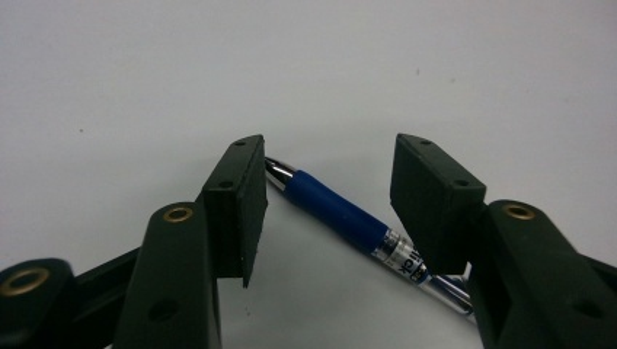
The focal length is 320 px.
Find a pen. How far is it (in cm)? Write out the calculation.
Position in the image: (384, 243)
Endpoints: (362, 251), (381, 221)
Apparent span = sqrt((381 - 362)^2 + (251 - 221)^2) = 36 px
Physical span: about 1.2 cm
Distance = focal length * physical span / apparent span = 320 * 1.2 / 36 = 10.7 cm
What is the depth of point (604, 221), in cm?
13.7
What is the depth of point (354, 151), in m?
0.137
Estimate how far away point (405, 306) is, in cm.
11.0
